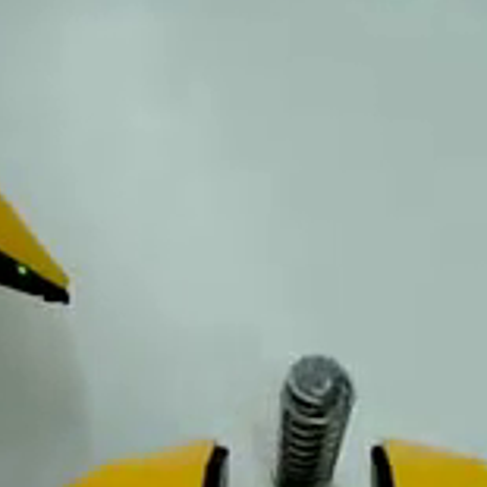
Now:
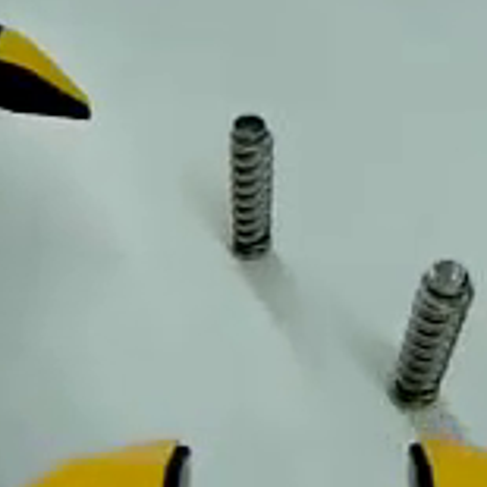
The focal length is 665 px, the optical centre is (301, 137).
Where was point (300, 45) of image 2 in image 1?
[400, 115]
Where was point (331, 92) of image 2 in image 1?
[439, 204]
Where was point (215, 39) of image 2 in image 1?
[287, 92]
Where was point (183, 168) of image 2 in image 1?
[222, 324]
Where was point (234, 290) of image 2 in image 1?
out of view
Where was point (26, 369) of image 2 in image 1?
out of view
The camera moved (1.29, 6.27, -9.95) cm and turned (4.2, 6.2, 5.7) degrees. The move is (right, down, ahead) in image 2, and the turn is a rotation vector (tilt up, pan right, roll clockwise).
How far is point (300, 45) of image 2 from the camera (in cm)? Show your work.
Match in image 1: (400, 115)
Lens distortion: small
Corrected for the turn = (400, 115) rotated by (-4.2, -6.2, -5.7) degrees = (327, 158)
Disparity in y = 158 - 45 = 113 px
Pixels from centre = 158 - 137 = 21 px
Depth = (focal length * move down - pixels from centre * move ahead) / disparity = (665 * 6.27 - 21 * (-9.95)) / 113 = (4169.55 - (-208.95)) / 113 = 4378.5 / 113 = 38.7 cm
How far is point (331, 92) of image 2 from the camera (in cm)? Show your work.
Match in image 1: (439, 204)
Lens distortion: small
Corrected for the turn = (439, 204) rotated by (-4.2, -6.2, -5.7) degrees = (375, 242)
Disparity in y = 242 - 92 = 150 px
Pixels from centre = 242 - 137 = 105 px
Depth = (focal length * move down - pixels from centre * move ahead) / disparity = (665 * 6.27 - 105 * (-9.95)) / 150 = (4169.55 - (-1044.75)) / 150 = 5214.3 / 150 = 34.8 cm
